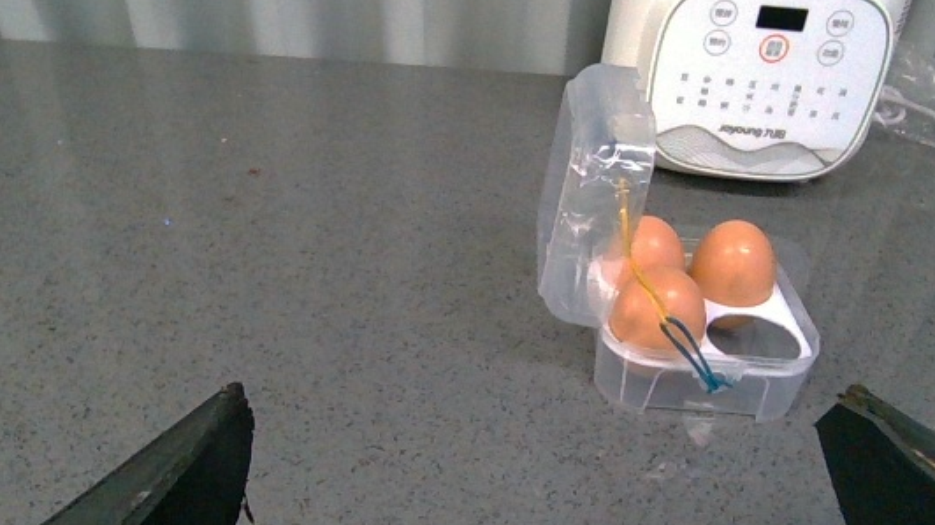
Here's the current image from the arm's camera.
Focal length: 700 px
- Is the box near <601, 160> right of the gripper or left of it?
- Should be right.
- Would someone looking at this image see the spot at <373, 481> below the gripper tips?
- Yes.
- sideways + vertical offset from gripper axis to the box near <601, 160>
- It's 0.04 meters right and 0.03 meters down in the gripper's frame.
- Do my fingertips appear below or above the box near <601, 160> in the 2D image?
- In the 2D image, the fingertips are below the box near <601, 160>.
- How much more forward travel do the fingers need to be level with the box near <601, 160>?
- Approx. 0.17 meters.
